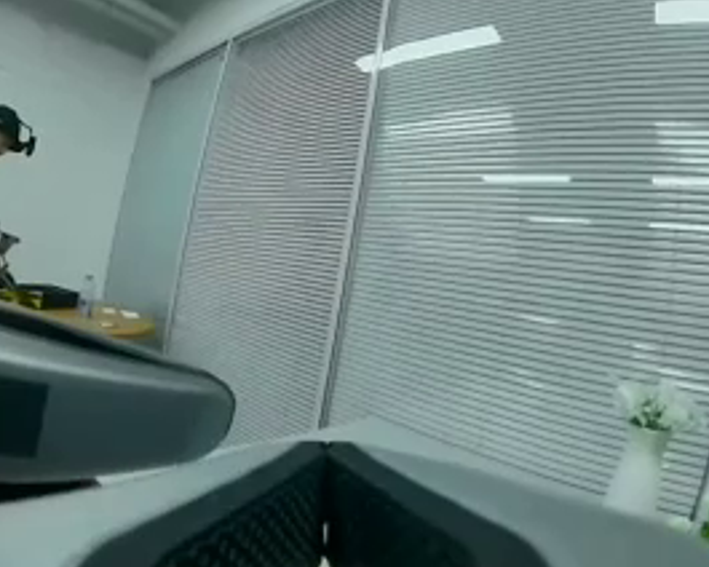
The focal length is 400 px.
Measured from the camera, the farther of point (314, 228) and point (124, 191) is point (124, 191).
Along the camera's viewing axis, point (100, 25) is two hundred forty-two centimetres out.
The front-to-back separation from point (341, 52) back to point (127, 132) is one hundred sixteen centimetres.
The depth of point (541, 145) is one hundred three centimetres.
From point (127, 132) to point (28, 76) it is eighty-five centimetres.
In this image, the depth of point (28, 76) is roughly two hundred eleven centimetres.
